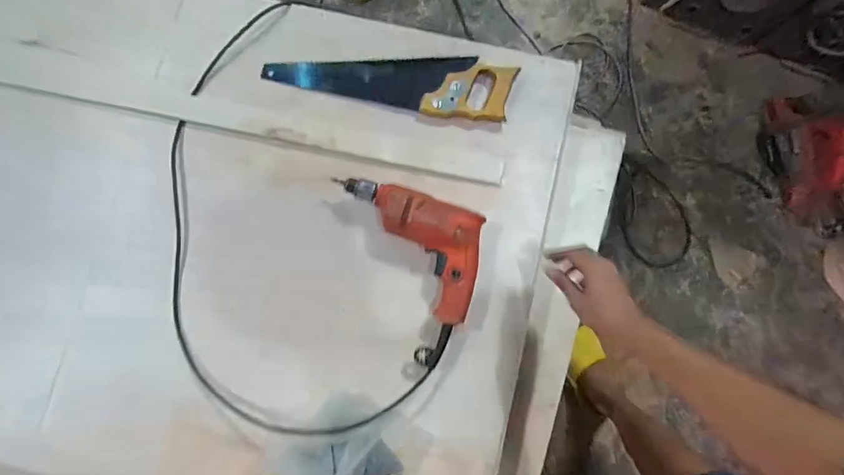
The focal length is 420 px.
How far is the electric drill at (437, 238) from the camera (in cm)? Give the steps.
Endpoints: (353, 177), (462, 323)
Physical span ≈ 27.0 cm
Span in pixels = √((462 − 353)² + (323 − 177)²) = 182 px
Depth = focal length × physical span / span in pixels = 420 × 27.0 / 182 = 62.3 cm
